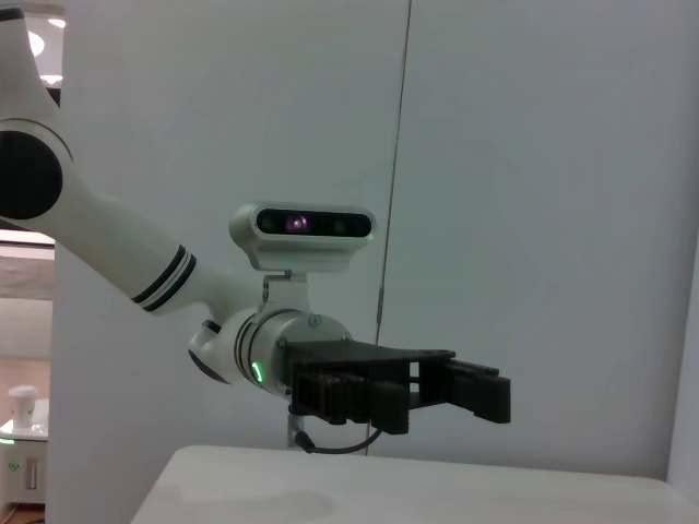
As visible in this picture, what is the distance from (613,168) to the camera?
78.2 centimetres

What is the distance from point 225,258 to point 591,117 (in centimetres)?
45.5

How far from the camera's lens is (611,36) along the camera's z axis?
76.3 centimetres

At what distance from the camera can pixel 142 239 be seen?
1.503 ft

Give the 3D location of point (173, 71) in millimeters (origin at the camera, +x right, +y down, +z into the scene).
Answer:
(-204, -214, 739)

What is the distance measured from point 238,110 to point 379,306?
0.908 feet

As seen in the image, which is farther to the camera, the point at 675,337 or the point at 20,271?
the point at 20,271

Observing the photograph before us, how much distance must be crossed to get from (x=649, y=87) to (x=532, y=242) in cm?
22.2

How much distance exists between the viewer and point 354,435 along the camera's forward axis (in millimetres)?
798

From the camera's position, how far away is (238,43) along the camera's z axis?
0.739m

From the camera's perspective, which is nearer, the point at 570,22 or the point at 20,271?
the point at 570,22

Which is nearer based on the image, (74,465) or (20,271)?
(74,465)

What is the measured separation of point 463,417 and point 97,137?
0.535 m

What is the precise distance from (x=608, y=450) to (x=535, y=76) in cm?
46.0

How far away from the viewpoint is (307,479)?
704 millimetres

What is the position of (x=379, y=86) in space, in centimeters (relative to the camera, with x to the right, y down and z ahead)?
(2.6, -20.2, 75.4)

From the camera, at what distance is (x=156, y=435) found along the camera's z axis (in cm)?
78.6

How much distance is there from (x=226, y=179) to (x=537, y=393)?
1.478 feet

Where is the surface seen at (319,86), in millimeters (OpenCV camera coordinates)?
(-42, -201, 750)

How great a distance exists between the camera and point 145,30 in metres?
0.732

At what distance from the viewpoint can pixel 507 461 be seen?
2.666 ft
